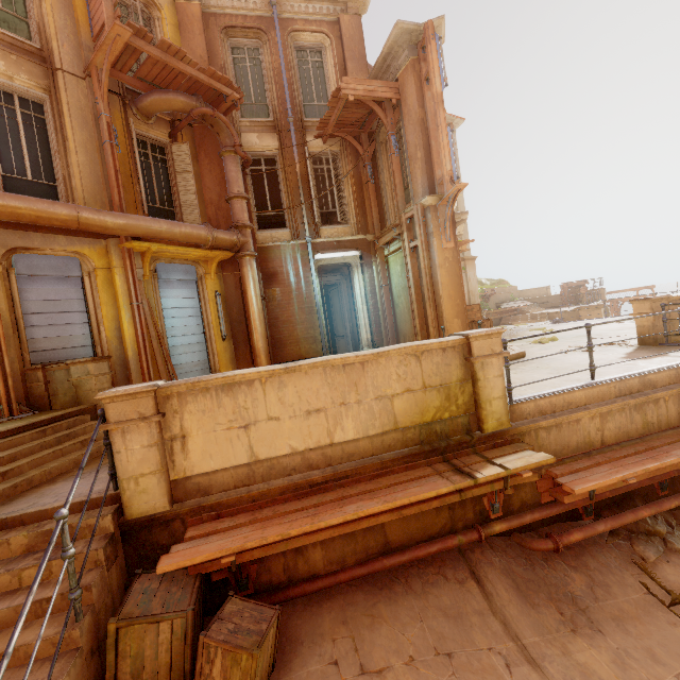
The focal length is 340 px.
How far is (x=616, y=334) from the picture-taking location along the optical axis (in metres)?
11.5

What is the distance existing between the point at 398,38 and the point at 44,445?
1227 cm

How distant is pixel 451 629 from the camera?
3.85 meters

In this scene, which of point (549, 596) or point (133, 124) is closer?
point (549, 596)

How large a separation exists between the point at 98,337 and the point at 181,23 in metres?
10.3

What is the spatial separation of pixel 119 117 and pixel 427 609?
41.6 feet

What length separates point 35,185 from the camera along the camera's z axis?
312 inches

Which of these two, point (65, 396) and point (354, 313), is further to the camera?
point (354, 313)

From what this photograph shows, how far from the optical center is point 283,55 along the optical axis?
11.5 m

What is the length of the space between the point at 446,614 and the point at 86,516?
4.27 metres

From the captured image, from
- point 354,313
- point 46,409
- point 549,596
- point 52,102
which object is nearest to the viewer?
point 549,596

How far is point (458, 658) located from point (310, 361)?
11.7 feet

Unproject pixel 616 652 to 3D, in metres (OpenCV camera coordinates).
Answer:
(3.06, 3.46, 3.76)

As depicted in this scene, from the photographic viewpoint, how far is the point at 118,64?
8641 mm

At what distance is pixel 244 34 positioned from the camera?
38.0 ft

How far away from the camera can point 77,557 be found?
134 inches

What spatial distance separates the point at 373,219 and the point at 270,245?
148 inches

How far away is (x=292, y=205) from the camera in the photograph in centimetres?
1184

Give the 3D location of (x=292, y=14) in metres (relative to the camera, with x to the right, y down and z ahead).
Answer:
(-1.63, -11.25, 11.75)

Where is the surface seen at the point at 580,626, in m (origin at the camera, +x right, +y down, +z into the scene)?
(2.86, 3.40, 4.04)

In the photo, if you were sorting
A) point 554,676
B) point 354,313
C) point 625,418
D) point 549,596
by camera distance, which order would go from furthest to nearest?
point 354,313
point 625,418
point 549,596
point 554,676

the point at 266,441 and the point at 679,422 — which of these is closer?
the point at 266,441

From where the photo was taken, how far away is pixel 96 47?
851 cm
